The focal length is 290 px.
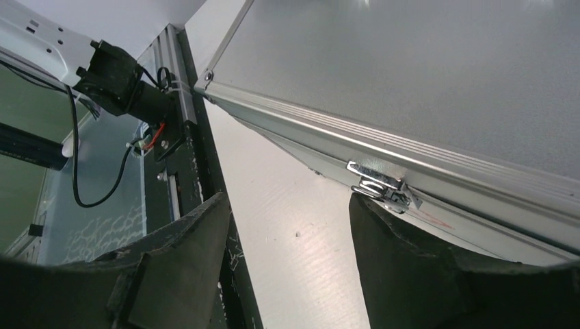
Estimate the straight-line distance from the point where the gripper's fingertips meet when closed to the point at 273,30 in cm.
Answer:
9.4

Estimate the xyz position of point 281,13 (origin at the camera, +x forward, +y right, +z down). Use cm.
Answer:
(16.8, -0.6, -8.7)

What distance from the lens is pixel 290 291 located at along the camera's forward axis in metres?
0.274

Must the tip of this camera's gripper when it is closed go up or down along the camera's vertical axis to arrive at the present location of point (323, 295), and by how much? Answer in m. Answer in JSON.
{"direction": "down", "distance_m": 0.097}

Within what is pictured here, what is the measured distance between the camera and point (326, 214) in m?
0.282

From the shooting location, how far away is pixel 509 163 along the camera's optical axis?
8.0cm

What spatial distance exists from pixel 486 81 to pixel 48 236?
2.770ft

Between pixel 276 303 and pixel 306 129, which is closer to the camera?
pixel 306 129

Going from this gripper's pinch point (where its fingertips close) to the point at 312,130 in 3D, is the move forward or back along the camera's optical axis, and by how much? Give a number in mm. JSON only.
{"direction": "back", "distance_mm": 25}

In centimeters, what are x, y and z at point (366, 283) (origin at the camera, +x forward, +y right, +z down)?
(11.7, 2.9, 4.7)

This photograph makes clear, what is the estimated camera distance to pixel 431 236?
0.295 feet

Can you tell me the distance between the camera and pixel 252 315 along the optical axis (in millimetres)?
290

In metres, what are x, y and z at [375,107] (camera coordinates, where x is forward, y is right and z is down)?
(0.112, 0.031, -0.022)

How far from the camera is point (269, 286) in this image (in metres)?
0.289

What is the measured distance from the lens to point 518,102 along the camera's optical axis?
0.087 meters

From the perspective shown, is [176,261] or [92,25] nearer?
[176,261]

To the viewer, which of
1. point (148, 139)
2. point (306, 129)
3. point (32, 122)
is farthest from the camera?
point (32, 122)

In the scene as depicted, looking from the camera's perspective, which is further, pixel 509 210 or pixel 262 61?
pixel 262 61

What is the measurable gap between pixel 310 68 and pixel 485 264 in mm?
106

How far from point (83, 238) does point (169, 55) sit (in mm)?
401

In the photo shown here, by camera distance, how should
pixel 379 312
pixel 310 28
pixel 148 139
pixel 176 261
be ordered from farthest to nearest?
pixel 148 139, pixel 310 28, pixel 379 312, pixel 176 261

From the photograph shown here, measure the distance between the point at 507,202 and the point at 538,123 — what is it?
0.94 inches

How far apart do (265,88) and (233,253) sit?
0.243 meters

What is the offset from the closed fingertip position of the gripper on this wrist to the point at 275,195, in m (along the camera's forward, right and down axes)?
(0.178, -0.017, 0.016)

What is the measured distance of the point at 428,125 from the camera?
3.88 inches

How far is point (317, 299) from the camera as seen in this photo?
0.842ft

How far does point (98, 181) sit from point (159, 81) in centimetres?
24.6
